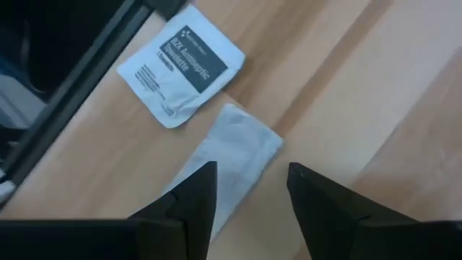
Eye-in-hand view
<question>Seen from the camera, does reaching the black frame rail at pixel (65,94) from its left put the hand between the plain white packet at pixel (231,162) and the black frame rail at pixel (65,94)?
Options: no | yes</question>
<answer>no</answer>
<question>If you stuck a marker halfway between the antiseptic towelette label at pixel (180,64) and the black frame rail at pixel (65,94), which side of the marker would the antiseptic towelette label at pixel (180,64) be on, right or left?
Options: right | left</question>
<answer>right</answer>
